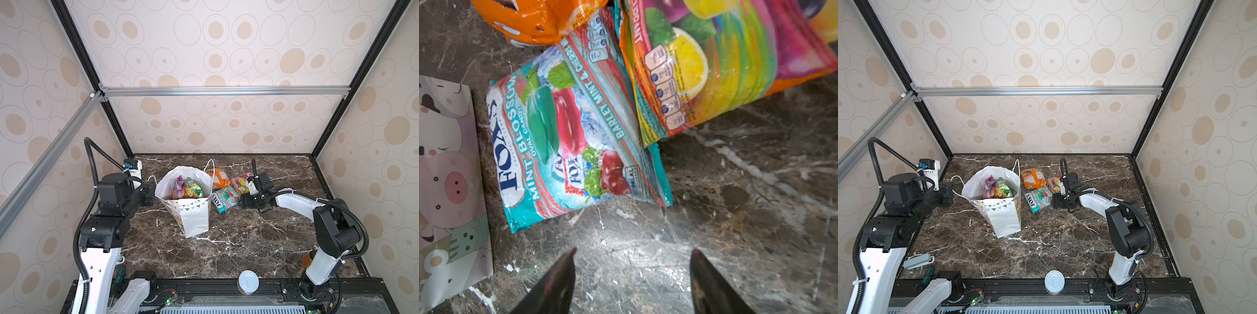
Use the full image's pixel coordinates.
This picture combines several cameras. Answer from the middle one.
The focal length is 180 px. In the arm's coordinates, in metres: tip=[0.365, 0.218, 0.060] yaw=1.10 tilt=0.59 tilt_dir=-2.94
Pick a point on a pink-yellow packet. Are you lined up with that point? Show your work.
Pink-yellow packet: at (722, 61)
Going straight down, the gripper lands at: (653, 227)
Gap right in the picture ≈ 0.044 m
Gap up in the picture ≈ 0.091 m
Picture right, in the arm's axes = (cos(yaw), sin(yaw)) = (cos(1.10), sin(1.10)) = (0.454, 0.891)
Picture up, in the arm's axes = (-sin(yaw), cos(yaw)) = (-0.891, 0.454)
Move = gap right * picture right + gap up * picture up = 0.044 * (0.454, 0.891) + 0.091 * (-0.891, 0.454) = (-0.061, 0.081) m
Goal = tip + move = (0.365, 0.218) + (-0.061, 0.081) = (0.304, 0.299) m
Length of the move = sqrt((-0.061)^2 + 0.081^2) = 0.101 m
Lined up (within 0.02 m)? 0.101 >= 0.02, so no
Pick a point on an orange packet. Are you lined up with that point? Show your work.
Orange packet: at (539, 19)
Going straight down, the gripper lands at: (653, 227)
Gap right in the picture ≈ -0.071 m
Gap up in the picture ≈ 0.141 m
Picture right, in the arm's axes = (cos(yaw), sin(yaw)) = (cos(1.10), sin(1.10)) = (0.454, 0.891)
Picture up, in the arm's axes = (-sin(yaw), cos(yaw)) = (-0.891, 0.454)
Move = gap right * picture right + gap up * picture up = -0.071 * (0.454, 0.891) + 0.141 * (-0.891, 0.454) = (-0.158, 0.001) m
Goal = tip + move = (0.365, 0.218) + (-0.158, 0.001) = (0.207, 0.219) m
Length of the move = sqrt((-0.158)^2 + 0.001^2) = 0.158 m
Lined up (within 0.02 m)? 0.158 >= 0.02, so no
